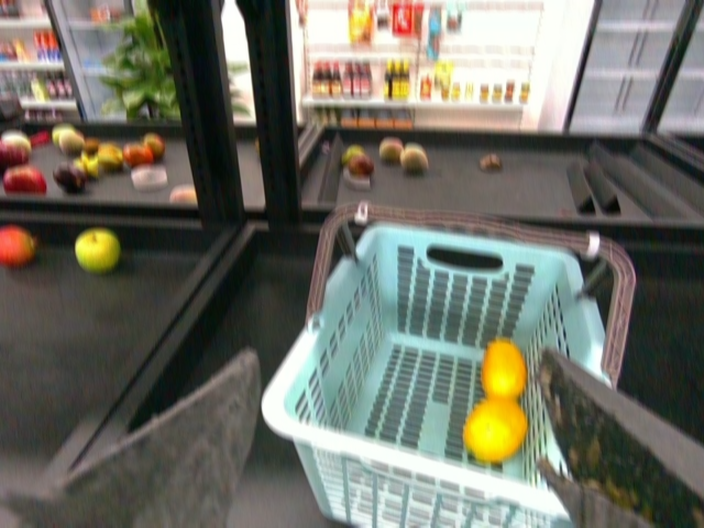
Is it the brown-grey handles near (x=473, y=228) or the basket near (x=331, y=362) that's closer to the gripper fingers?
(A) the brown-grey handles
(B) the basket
A
